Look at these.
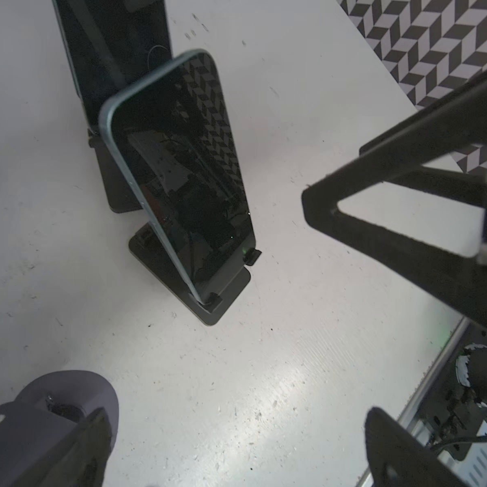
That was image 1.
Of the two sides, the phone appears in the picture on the left.
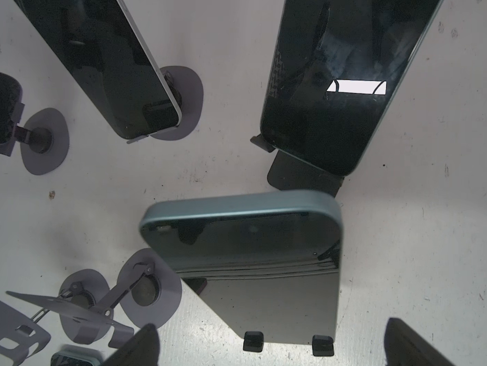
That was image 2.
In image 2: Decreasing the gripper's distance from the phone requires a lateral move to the left.
